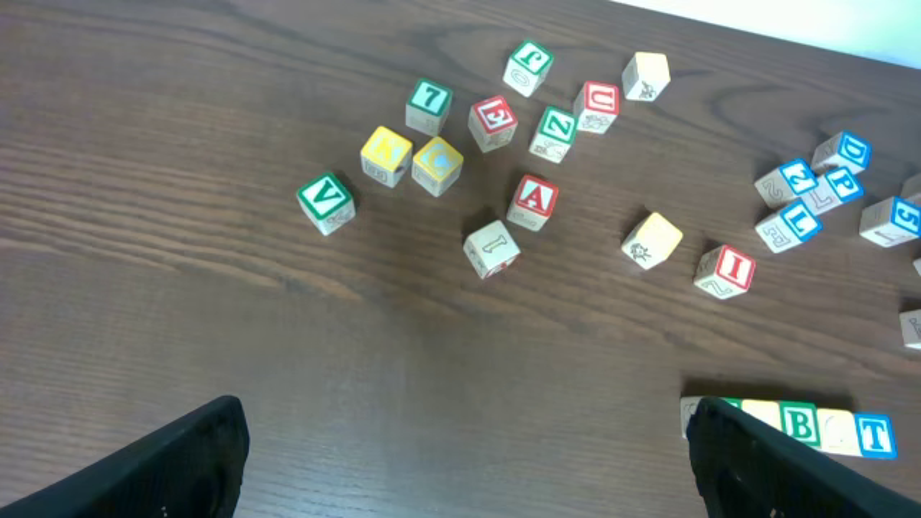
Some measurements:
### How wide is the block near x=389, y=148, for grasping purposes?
It measures about 3.5 centimeters.

